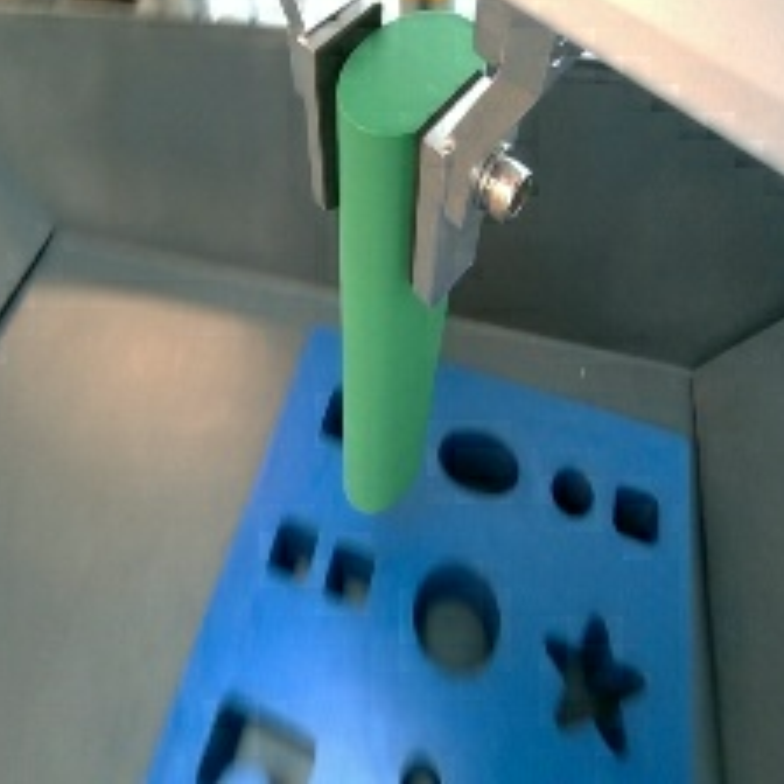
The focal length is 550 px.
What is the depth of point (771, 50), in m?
0.06
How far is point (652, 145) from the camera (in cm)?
32.1
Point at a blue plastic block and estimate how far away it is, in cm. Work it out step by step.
Position in the image: (526, 610)
Edge pixels: (229, 558), (694, 558)
Span in the image = 694 - 229 = 465 px
Real span: about 24.0 cm
Distance = focal length * real span / span in the image = 550 * 24.0 / 465 = 28.4 cm
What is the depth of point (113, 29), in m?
0.37
